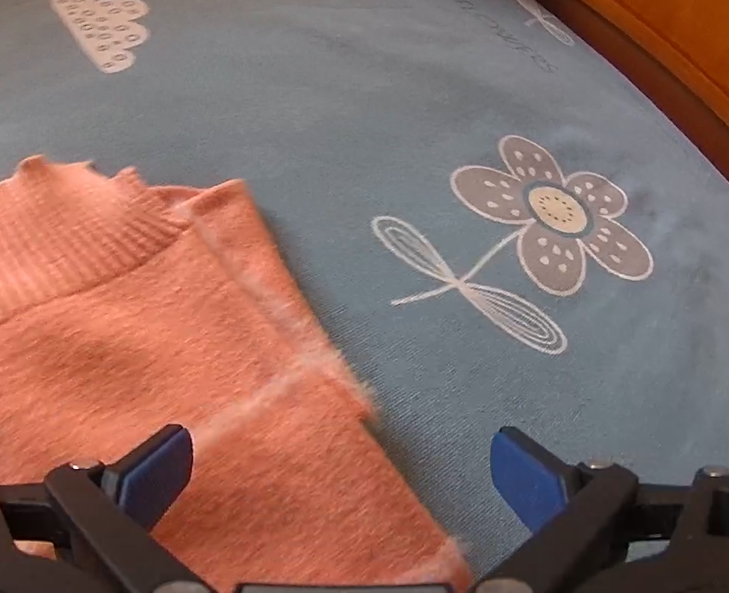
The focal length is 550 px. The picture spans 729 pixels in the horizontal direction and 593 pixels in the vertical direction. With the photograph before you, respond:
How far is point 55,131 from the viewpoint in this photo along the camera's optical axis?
27.7cm

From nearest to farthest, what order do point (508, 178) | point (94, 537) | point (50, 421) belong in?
point (94, 537) < point (50, 421) < point (508, 178)

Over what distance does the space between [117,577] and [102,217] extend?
0.686 ft

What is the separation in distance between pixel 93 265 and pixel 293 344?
9.4cm

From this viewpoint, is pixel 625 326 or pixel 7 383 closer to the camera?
pixel 7 383

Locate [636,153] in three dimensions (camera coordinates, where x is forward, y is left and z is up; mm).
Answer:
(462, -257, 135)

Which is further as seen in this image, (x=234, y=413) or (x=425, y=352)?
(x=425, y=352)

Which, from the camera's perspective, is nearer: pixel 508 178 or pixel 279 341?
pixel 279 341

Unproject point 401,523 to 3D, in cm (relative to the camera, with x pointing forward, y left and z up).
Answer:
(19.2, -1.4, -8.4)

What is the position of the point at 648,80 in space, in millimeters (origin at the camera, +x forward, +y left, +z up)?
(549, -334, 253)

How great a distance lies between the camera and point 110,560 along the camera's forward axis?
0.208 feet

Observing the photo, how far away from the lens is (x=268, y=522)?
0.182 meters

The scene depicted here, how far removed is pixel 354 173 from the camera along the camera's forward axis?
328 mm

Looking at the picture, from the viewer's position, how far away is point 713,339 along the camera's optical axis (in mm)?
349

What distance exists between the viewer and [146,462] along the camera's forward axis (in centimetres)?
10.8

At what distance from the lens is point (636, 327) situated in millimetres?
331

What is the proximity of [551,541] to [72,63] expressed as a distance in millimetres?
385

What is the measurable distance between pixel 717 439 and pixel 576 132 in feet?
0.927

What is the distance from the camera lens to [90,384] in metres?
0.186

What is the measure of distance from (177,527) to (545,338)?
220 millimetres

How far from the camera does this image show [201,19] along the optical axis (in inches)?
14.98

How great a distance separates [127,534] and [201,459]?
4.67 inches

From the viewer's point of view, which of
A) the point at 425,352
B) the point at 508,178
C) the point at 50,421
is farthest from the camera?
the point at 508,178
